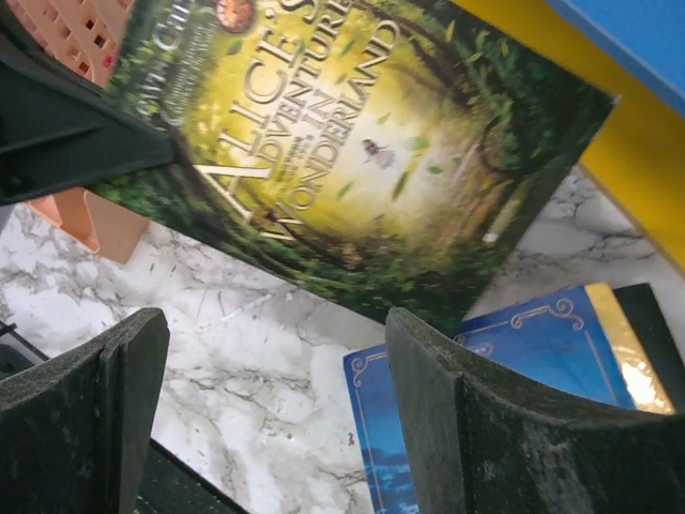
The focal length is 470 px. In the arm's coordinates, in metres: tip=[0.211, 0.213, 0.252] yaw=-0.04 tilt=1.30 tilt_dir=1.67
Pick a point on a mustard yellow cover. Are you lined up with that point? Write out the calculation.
Mustard yellow cover: pixel (632, 369)
Spot straight below the gripper: (423, 394)
Offset right in the picture ≈ 0.121 m
Offset up in the picture ≈ -0.001 m
Picture right, in the arm's axes = (cos(yaw), sin(yaw)) = (cos(-0.04), sin(-0.04)) = (0.999, -0.040)
Picture up, in the arm's axes = (-sin(yaw), cos(yaw)) = (0.040, 0.999)
Move = offset right × picture right + offset up × picture up = 0.121 × (0.999, -0.040) + (-0.001) × (0.040, 0.999) = (0.121, -0.006) m
Target = tip + move = (0.211, 0.213) + (0.121, -0.006) = (0.332, 0.207) m
Distance to move = √(0.121² + (-0.006)²) = 0.121 m
Lined up (within 0.02 m)? 0.121 ≥ 0.02, so no
